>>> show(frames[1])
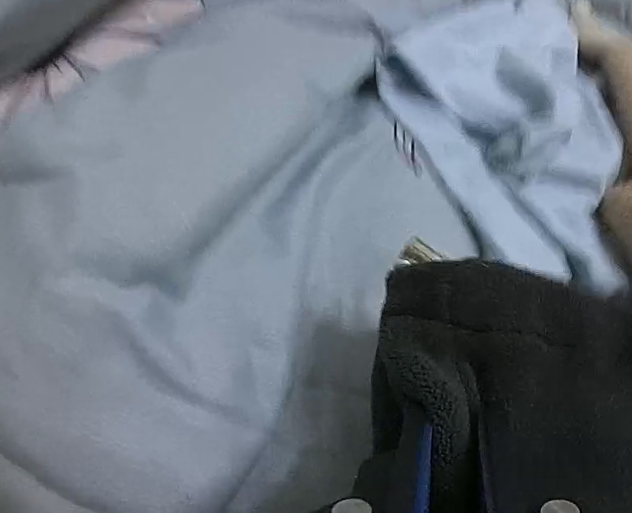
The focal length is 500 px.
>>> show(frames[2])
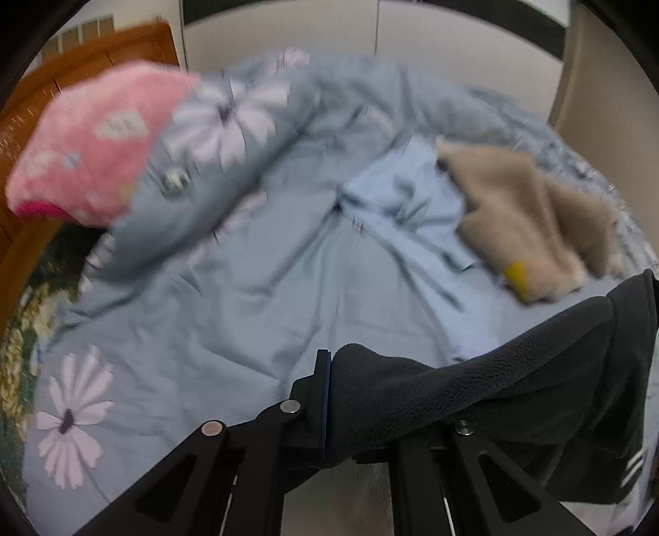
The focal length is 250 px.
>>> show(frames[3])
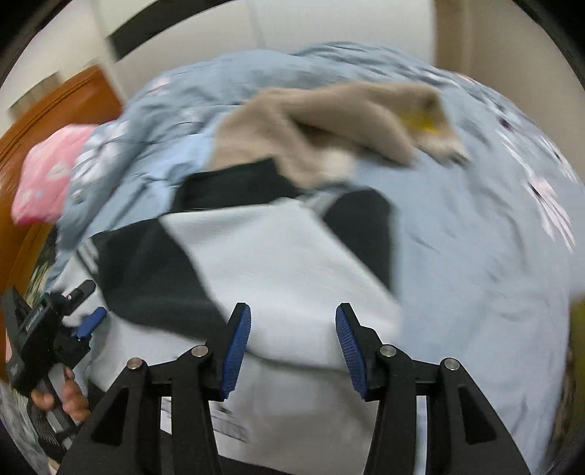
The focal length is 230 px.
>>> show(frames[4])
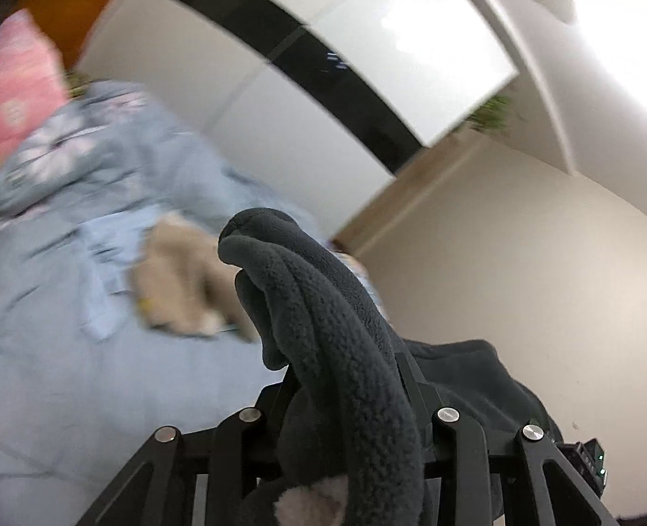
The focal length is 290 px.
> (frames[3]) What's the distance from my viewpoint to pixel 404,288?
~179 mm
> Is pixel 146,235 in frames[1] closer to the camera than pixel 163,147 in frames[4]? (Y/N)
Y
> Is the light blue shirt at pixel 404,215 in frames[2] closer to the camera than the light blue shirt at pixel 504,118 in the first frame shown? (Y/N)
N
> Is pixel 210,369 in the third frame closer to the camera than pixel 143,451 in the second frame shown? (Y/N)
Y
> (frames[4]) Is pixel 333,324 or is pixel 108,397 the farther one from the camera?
Pixel 108,397
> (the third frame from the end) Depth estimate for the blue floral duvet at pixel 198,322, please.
~196 mm
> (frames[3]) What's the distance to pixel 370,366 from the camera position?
~69 mm
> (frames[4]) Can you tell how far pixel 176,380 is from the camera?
~422 mm
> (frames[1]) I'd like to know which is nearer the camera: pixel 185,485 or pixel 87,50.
Pixel 185,485
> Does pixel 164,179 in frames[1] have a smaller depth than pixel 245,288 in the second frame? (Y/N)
Y
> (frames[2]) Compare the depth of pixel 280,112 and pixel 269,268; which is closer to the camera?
Pixel 269,268
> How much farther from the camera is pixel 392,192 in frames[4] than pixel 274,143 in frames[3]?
2868 mm
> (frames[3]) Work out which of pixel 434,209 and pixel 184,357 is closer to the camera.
Pixel 184,357
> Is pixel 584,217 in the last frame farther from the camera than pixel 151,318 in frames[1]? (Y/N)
Y
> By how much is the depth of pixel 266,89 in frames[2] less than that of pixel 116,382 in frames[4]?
82 mm
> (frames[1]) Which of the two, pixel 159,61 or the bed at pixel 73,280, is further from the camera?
Pixel 159,61
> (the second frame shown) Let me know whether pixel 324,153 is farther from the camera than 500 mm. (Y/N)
N
